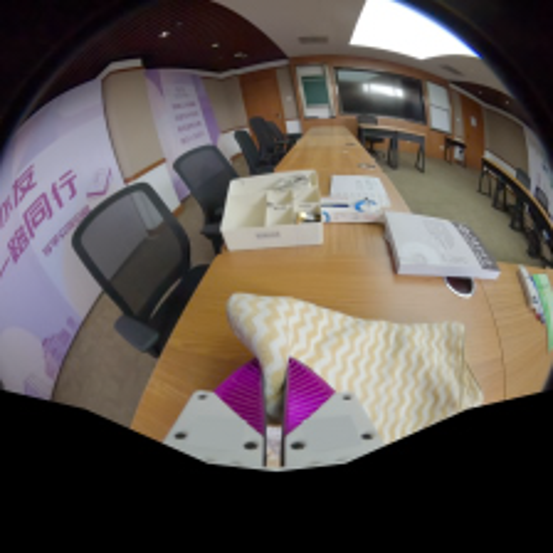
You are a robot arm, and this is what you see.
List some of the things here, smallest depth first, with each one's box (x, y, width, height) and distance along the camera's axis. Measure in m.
1. white thick book: [385, 212, 114, 67]; 0.369 m
2. white storage box: [222, 170, 101, 82]; 0.456 m
3. white thick book: [331, 175, 59, 32]; 0.615 m
4. black mesh office chair: [72, 183, 135, 175]; 0.716 m
5. black mesh office chair: [173, 146, 66, 108]; 1.146 m
6. black mesh office chair: [235, 131, 39, 44]; 1.697 m
7. black mesh office chair: [267, 121, 34, 30]; 2.081 m
8. black mesh office chair: [249, 116, 35, 49]; 2.105 m
9. black mesh office chair: [358, 114, 27, 42]; 3.422 m

